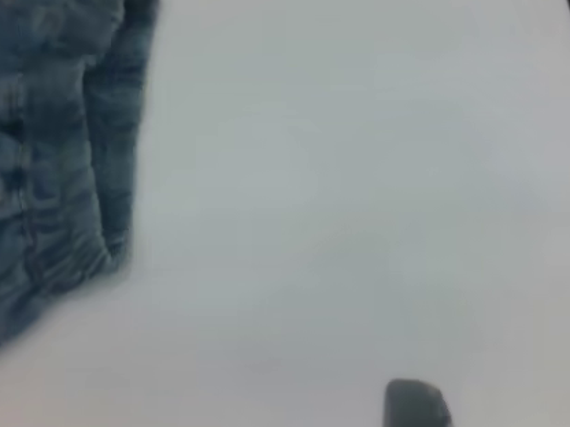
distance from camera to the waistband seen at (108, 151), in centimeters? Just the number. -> 48.9
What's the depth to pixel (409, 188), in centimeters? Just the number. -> 46.6
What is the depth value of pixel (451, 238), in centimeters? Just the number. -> 44.8
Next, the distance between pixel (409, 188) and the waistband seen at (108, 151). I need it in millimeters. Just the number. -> 176
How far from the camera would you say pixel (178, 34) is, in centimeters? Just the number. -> 53.4
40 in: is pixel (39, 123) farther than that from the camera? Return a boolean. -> False
